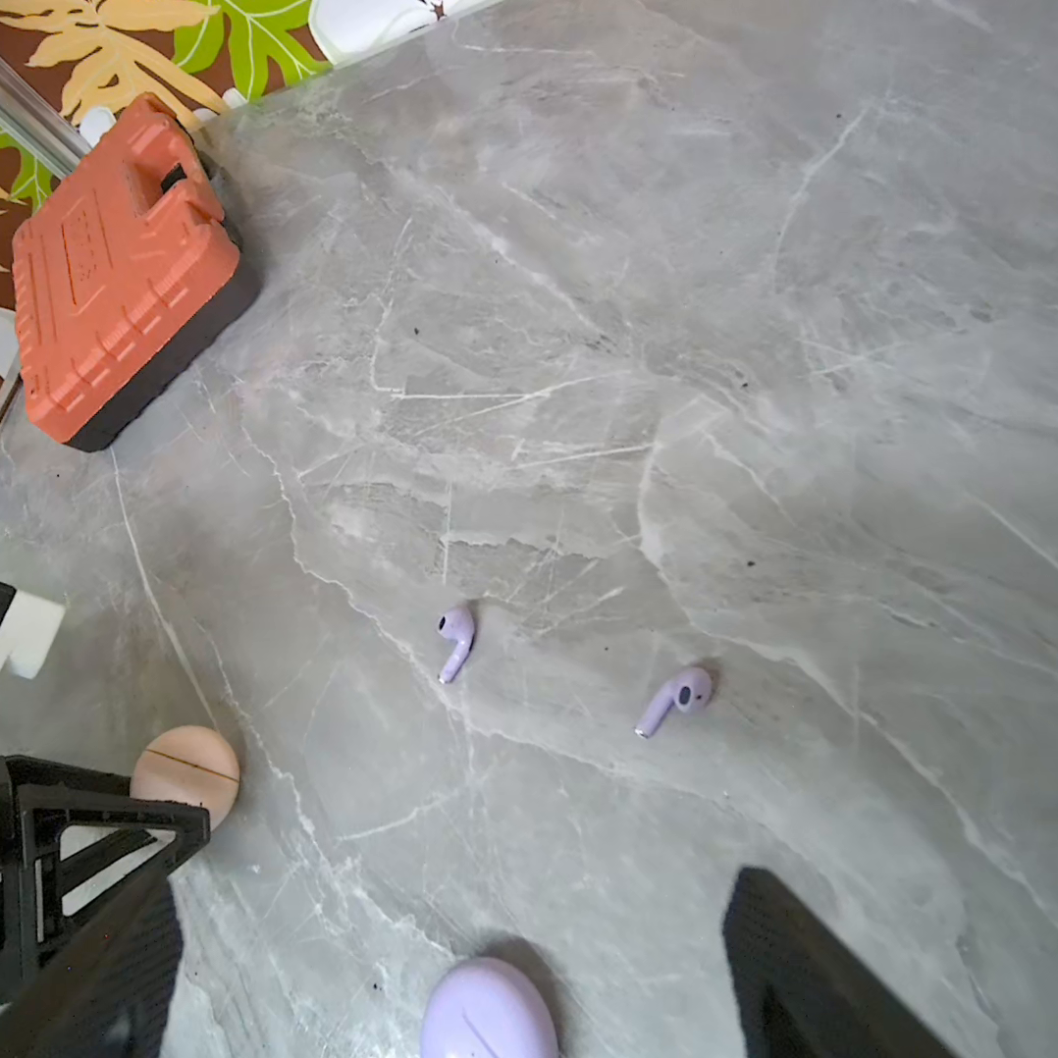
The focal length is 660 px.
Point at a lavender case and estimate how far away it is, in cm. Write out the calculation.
Position in the image: (490, 1045)
Edge pixels: (420, 1040), (557, 1040)
Apparent size = 557 - 420 = 137 px
Actual size ~ 4.8 cm
Distance from the camera = focal length * actual size / apparent size = 660 * 4.8 / 137 = 23.1 cm
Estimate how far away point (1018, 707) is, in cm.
20.1
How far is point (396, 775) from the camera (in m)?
0.29
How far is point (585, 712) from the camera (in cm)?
26.5
